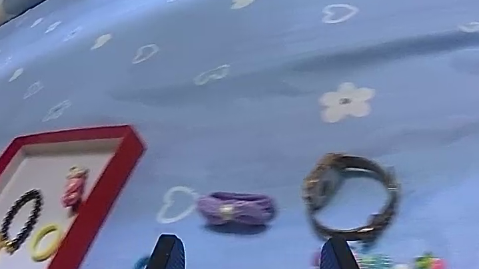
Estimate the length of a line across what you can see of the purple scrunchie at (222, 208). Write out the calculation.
Physical size ≈ 5.1 cm
Edge pixels: (198, 208), (275, 208)
Size in the image = 275 - 198 = 77 px
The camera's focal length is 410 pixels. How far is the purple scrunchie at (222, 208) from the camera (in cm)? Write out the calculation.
Distance from the camera = focal length · physical size / size in the image = 410 · 5.1 / 77 = 27.2 cm
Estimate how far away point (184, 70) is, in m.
0.44
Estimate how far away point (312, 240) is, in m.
0.24
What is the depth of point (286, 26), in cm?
41.9
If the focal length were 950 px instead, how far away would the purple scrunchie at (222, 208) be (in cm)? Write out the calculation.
Distance from the camera = focal length · physical size / size in the image = 950 · 5.1 / 77 = 62.9 cm
